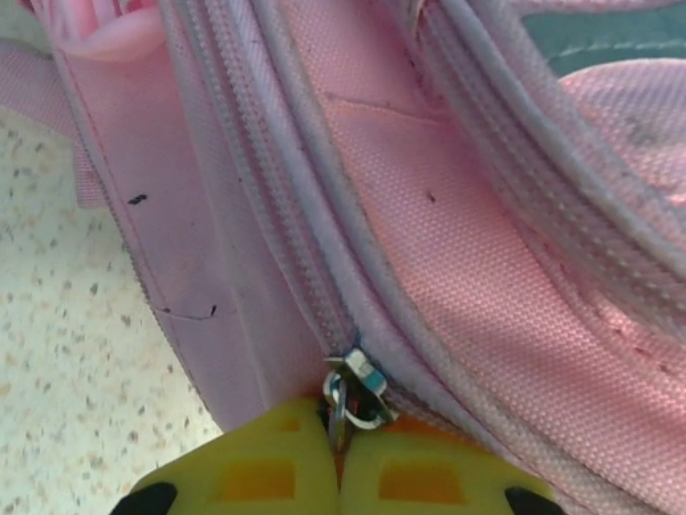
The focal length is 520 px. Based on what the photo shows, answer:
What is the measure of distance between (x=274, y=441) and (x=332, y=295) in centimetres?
2.3

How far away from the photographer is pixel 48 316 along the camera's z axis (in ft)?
0.570

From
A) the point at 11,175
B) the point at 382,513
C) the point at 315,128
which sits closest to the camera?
the point at 382,513

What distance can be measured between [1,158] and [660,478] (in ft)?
0.652

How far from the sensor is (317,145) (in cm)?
7.9

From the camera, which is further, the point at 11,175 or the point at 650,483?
the point at 11,175

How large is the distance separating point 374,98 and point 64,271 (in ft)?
0.462

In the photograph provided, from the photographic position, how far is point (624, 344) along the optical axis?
7.8 centimetres

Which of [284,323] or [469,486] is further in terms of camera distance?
[284,323]

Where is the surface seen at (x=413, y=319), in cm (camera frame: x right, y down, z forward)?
(1.0, 0.9, 7.6)

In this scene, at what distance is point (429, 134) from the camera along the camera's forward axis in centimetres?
8.4

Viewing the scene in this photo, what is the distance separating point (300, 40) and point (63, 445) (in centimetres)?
16.2

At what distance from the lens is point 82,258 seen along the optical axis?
17.7 centimetres

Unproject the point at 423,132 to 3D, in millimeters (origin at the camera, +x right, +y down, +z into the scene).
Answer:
(13, -20, 84)

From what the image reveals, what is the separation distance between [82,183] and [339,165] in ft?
0.424

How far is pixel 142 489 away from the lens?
0.063 meters

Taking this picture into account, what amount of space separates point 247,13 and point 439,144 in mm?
37

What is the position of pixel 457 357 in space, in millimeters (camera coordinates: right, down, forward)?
(17, 15, 76)

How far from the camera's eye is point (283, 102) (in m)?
0.080

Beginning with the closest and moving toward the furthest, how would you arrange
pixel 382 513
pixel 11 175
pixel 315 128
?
pixel 382 513
pixel 315 128
pixel 11 175

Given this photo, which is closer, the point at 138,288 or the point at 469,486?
the point at 469,486

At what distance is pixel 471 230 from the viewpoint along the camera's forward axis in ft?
0.263

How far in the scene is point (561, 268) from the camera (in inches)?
3.10
